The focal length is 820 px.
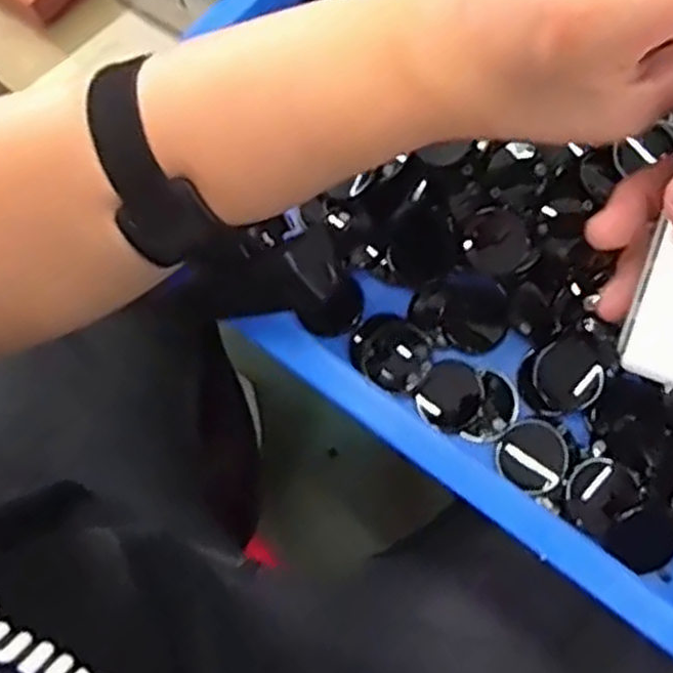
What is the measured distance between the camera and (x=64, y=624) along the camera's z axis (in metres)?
0.342

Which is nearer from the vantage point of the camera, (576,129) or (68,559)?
(576,129)

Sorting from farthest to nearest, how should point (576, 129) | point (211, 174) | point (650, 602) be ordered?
1. point (650, 602)
2. point (211, 174)
3. point (576, 129)

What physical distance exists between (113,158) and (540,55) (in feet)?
0.563

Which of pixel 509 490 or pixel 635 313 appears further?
pixel 509 490

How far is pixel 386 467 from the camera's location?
1.193m

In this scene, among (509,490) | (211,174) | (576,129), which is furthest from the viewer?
(509,490)

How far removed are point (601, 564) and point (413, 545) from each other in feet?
1.034

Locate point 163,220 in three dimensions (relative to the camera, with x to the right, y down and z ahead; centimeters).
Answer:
(-6.5, -4.6, 32.3)

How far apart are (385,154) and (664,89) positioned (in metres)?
0.105

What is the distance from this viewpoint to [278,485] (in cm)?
124.7

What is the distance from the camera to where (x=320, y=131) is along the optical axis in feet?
0.963

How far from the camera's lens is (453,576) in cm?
59.8

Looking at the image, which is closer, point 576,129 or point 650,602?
point 576,129

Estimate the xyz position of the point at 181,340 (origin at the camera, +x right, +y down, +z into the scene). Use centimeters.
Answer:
(-13.0, -0.1, 74.8)

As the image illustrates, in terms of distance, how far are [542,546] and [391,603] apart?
263mm

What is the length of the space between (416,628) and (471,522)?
99 mm

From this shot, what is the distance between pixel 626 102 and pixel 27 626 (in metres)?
0.281

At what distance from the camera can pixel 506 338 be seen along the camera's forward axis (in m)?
0.454

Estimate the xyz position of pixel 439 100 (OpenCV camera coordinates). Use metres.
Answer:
(0.035, -0.079, 0.266)

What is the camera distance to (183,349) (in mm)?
755

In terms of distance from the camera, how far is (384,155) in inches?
12.09

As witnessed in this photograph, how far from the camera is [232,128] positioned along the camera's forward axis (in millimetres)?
304
